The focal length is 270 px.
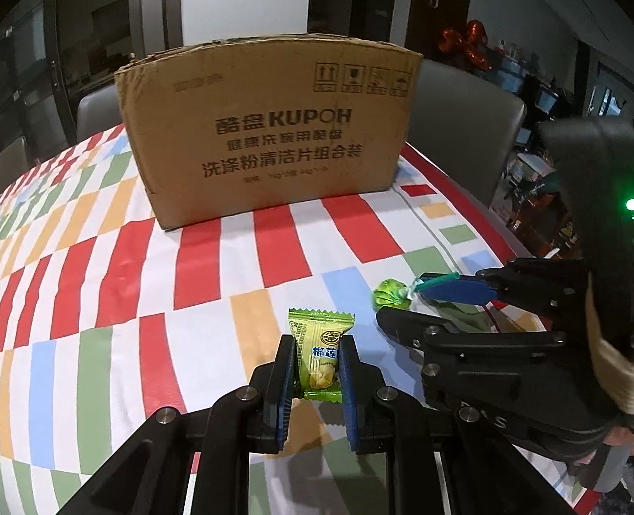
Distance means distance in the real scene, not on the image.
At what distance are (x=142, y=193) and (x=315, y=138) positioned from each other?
0.689ft

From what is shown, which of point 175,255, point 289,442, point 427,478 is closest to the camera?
point 427,478

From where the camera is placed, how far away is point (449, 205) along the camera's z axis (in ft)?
0.876

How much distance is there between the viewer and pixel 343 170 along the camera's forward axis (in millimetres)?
235

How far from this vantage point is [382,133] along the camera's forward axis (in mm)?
213

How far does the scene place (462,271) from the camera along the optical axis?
20.7cm

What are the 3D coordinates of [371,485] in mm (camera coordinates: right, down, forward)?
(30, 121, 103)

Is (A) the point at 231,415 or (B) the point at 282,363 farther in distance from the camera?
(B) the point at 282,363

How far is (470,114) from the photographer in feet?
1.736

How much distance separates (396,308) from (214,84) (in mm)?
182

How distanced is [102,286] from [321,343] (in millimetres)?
195

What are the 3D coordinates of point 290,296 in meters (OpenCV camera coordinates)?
(-0.018, 0.027, 0.182)

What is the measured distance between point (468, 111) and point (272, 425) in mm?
743

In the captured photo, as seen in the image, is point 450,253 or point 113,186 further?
point 113,186

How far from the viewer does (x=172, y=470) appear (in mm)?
44

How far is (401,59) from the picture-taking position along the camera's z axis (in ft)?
0.524

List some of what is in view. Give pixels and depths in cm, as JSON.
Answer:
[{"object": "yellow-green candy packet", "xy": [320, 345], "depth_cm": 11.1}, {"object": "brown cardboard box", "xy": [267, 135], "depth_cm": 18.4}, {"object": "lollipop", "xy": [388, 292], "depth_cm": 16.5}]

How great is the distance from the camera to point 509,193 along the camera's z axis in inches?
64.38
